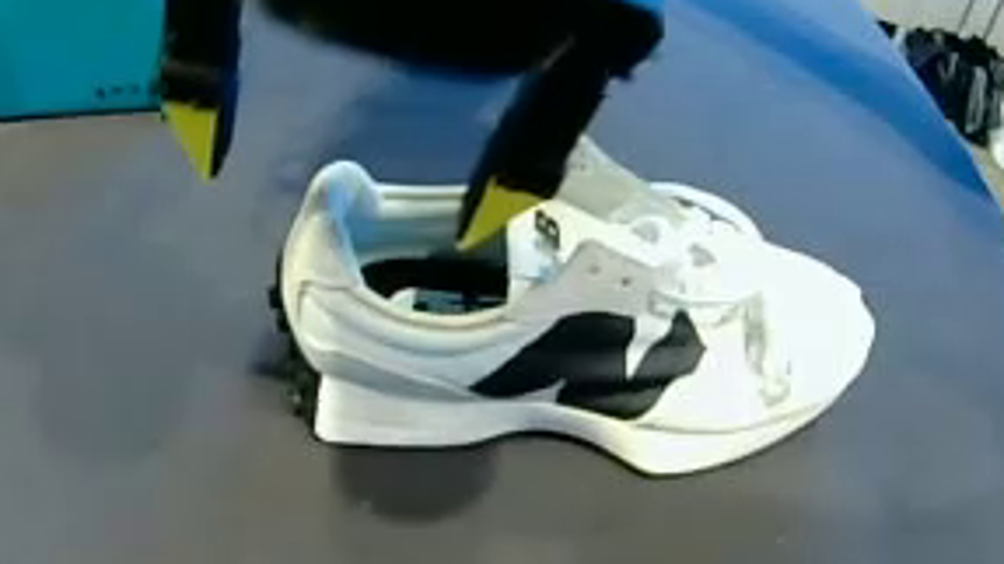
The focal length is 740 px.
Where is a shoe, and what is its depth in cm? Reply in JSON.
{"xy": [631, 320], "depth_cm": 28.7}
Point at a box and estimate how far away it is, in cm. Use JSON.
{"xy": [8, 1], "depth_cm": 39.6}
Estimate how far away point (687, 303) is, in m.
0.284
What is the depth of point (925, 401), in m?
0.363
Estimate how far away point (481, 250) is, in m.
0.340
